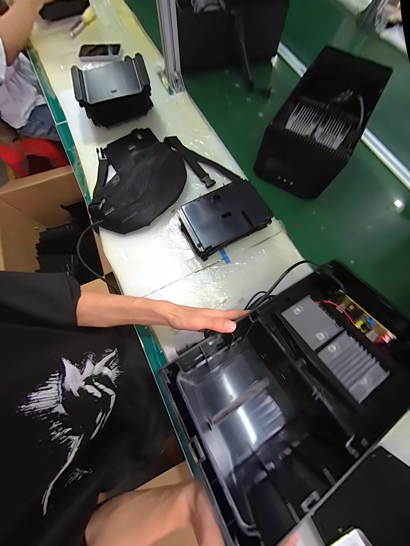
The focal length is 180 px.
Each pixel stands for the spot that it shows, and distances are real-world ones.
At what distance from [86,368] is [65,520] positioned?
5.99 inches

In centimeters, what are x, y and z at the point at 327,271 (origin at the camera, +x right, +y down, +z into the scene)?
(21.6, -0.2, 32.4)

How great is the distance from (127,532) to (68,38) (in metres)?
1.391

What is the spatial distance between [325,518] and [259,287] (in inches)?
15.46

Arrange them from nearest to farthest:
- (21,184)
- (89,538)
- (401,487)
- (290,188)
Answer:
1. (89,538)
2. (401,487)
3. (290,188)
4. (21,184)

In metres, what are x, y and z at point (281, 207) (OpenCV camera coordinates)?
(0.218, -0.187, 0.525)

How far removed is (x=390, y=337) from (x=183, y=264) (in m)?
0.400

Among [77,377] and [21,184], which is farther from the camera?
[21,184]

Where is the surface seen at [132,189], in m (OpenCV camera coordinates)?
(-0.171, -0.197, 0.436)

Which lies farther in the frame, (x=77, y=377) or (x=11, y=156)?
(x=11, y=156)

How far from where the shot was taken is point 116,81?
476 mm

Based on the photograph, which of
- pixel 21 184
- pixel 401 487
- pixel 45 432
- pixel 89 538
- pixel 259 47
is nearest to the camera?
pixel 45 432

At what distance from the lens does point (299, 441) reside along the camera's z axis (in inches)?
11.44

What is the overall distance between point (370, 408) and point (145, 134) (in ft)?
2.574

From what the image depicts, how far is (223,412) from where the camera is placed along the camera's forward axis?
1.075 ft

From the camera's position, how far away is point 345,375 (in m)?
0.253

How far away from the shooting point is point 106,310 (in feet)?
1.079

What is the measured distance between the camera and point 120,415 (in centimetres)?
35.0

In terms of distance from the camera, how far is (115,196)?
439 millimetres

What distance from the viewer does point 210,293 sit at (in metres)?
0.437

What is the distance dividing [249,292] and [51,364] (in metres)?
0.368

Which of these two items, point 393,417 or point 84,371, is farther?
point 84,371

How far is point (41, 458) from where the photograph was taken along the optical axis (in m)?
0.187
